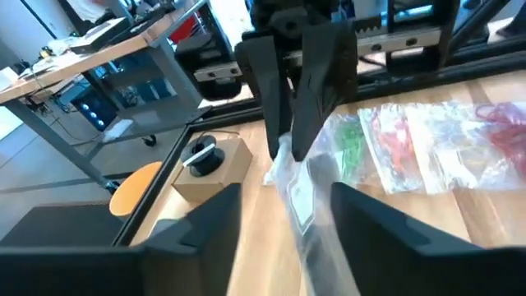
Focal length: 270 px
Along where the gripper points, the separation between its tips and the small cardboard box @ column 198, row 189 is 30.0cm.
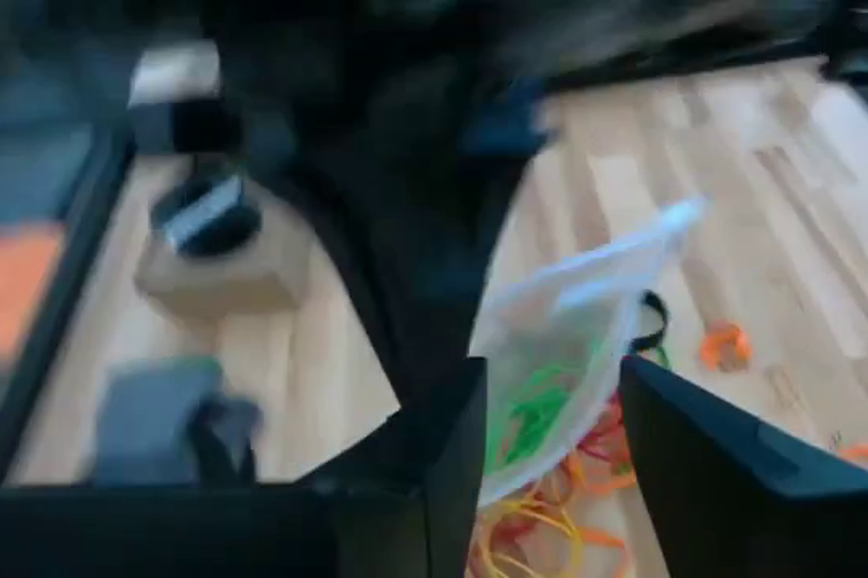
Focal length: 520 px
Along where the gripper points, the separation between its tips and the small box @ column 253, row 280 is 26.5cm.
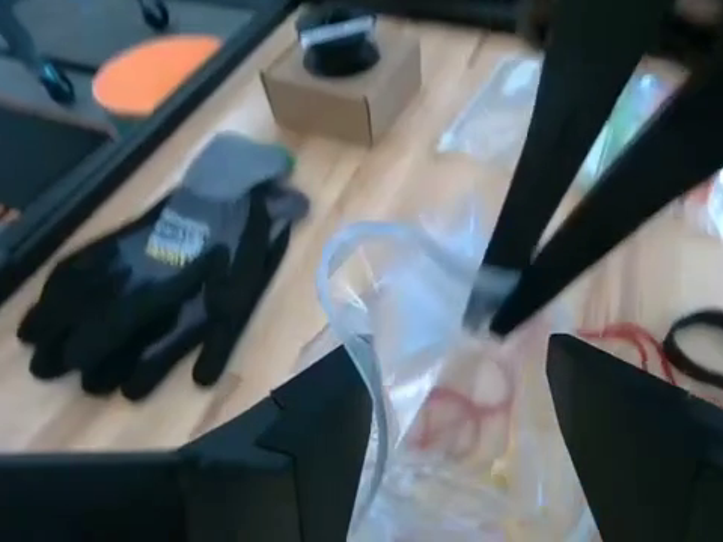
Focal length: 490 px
Along where the gripper points, the separation between its tips and the glove @ column 152, row 294 is 20.1cm.
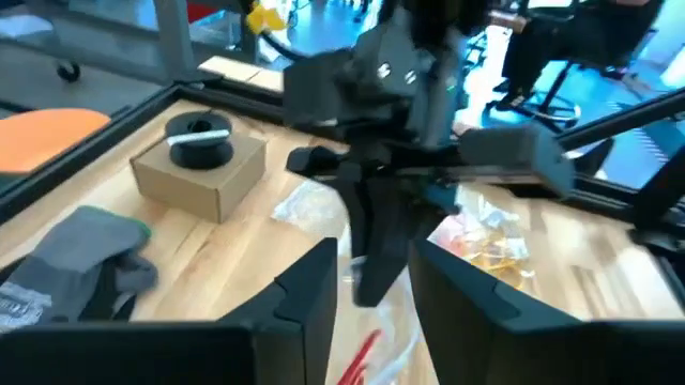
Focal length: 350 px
Along where the gripper points, the separation between its tips and the small cardboard box @ column 206, row 193 is 24.1cm.
